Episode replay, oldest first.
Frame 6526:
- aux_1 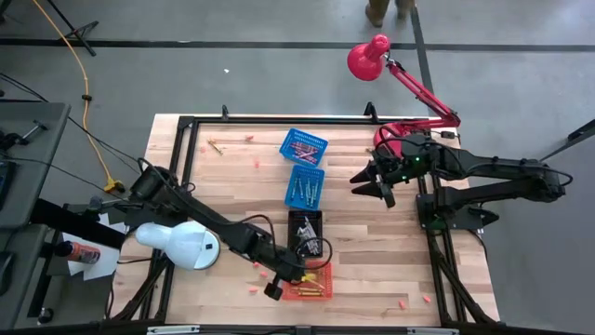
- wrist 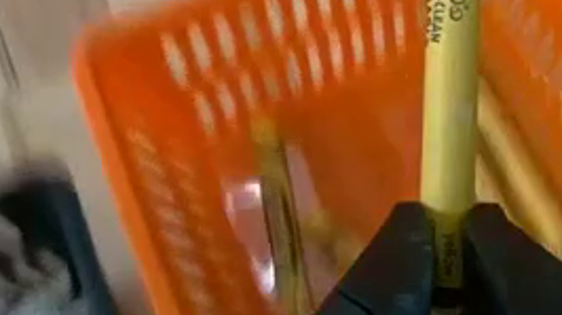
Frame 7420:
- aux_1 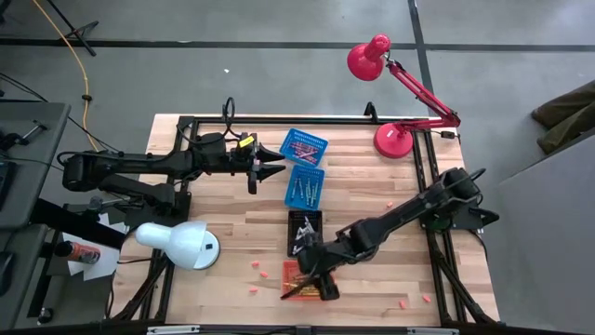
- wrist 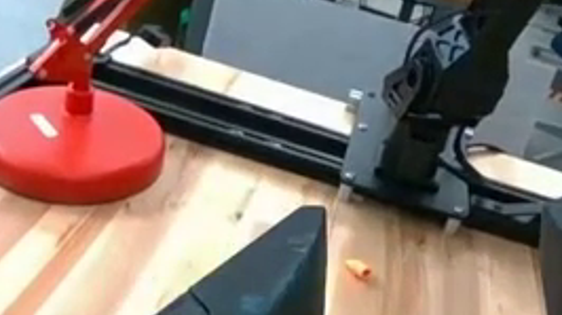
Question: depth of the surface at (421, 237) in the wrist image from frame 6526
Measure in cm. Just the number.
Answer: 9.0

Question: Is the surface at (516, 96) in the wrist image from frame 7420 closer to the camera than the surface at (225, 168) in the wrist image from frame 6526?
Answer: no

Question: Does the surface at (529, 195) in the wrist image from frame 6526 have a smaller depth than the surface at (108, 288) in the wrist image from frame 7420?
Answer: yes

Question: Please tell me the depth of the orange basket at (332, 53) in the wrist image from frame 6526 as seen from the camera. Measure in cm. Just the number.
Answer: 19.9

